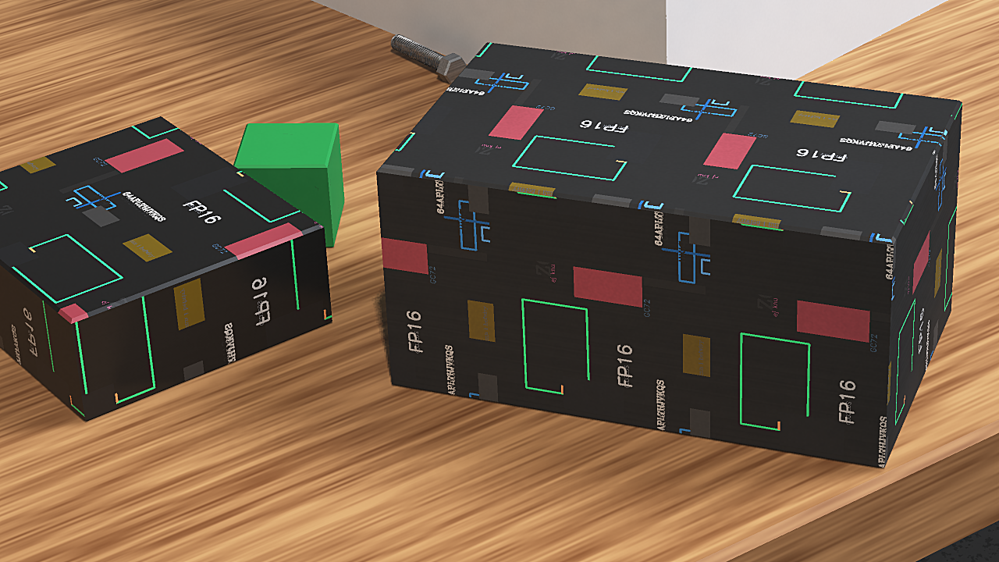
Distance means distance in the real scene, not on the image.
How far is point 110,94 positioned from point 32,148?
1.51 inches

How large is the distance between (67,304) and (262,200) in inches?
2.51

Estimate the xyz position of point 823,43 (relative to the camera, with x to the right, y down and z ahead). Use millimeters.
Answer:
(96, -70, 774)

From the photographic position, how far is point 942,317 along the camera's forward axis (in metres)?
0.641

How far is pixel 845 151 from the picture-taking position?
60.2 cm

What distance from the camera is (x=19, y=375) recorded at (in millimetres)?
646

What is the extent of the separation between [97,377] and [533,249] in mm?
110

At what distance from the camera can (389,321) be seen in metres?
0.625

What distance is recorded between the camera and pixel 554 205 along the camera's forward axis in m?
0.592

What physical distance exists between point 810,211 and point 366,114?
21.5 centimetres

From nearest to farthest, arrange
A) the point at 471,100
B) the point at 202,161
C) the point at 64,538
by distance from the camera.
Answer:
1. the point at 64,538
2. the point at 471,100
3. the point at 202,161

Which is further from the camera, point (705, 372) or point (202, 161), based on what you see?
point (202, 161)

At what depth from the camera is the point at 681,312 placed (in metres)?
0.594

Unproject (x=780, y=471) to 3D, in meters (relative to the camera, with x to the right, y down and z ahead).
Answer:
(0.064, 0.043, 0.598)

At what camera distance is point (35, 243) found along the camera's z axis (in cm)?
64.5

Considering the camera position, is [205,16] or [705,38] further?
[205,16]

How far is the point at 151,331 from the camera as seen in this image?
2.058 ft
